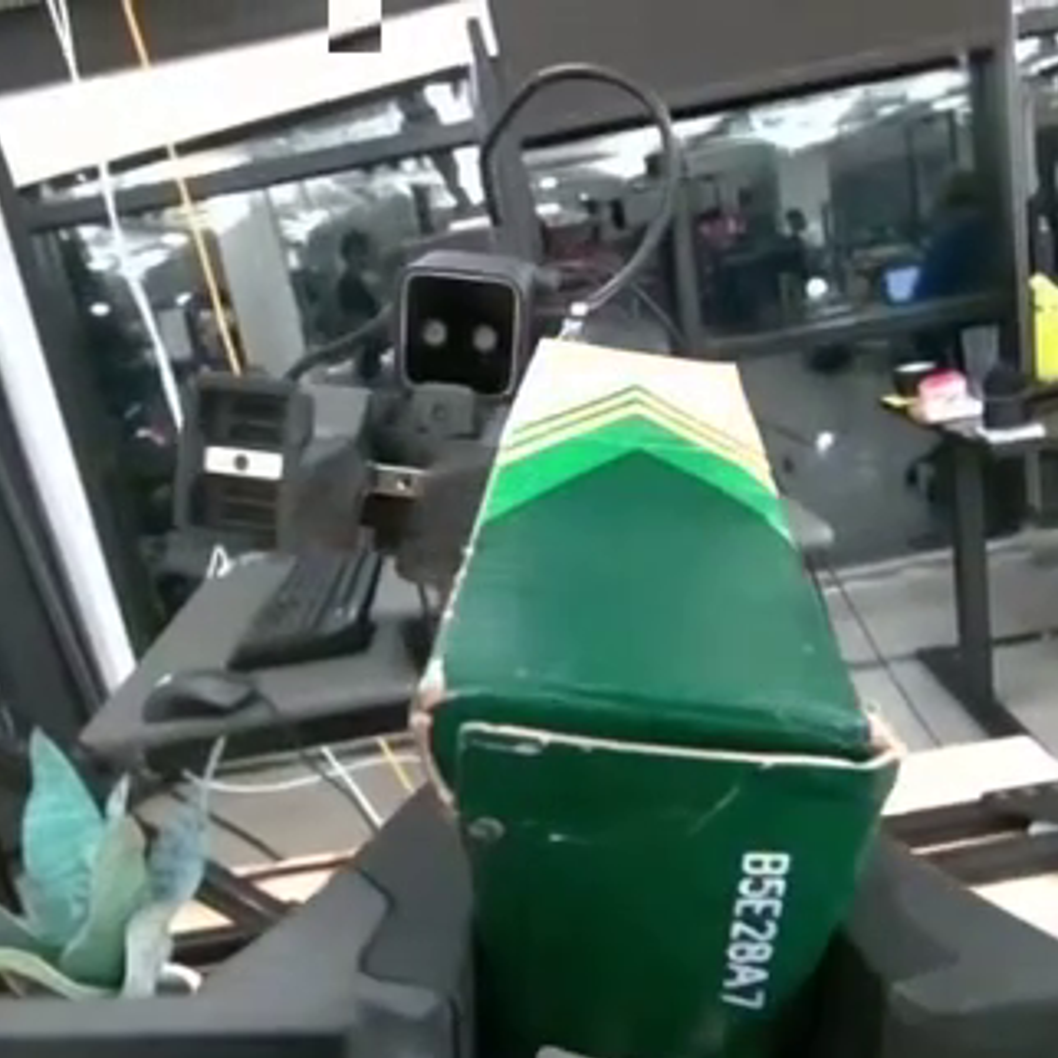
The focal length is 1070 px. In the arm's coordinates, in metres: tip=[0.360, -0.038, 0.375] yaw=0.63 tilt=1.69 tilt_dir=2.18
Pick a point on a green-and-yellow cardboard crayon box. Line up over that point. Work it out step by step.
Green-and-yellow cardboard crayon box: pixel (652, 724)
Going straight down, the gripper lands at: (610, 774)
Gap right in the picture ≈ 0.001 m
Gap up in the picture ≈ -0.041 m (as if seen from straight overhead; perspective puts the point's pixel above the landing spot)
Picture right, in the arm's axes = (cos(yaw), sin(yaw)) = (cos(0.63), sin(0.63)) = (0.808, 0.589)
Picture up, in the arm's axes = (-sin(yaw), cos(yaw)) = (-0.589, 0.808)
Move = gap right × picture right + gap up × picture up = 0.001 × (0.808, 0.589) + (-0.041) × (-0.589, 0.808) = (0.025, -0.033) m
Target = tip + move = (0.360, -0.038) + (0.025, -0.033) = (0.385, -0.071) m
Length of the move = √(0.025² + (-0.033)²) = 0.041 m
Lined up to begin with (within 0.02 m)? 0.041 ≥ 0.02, so no
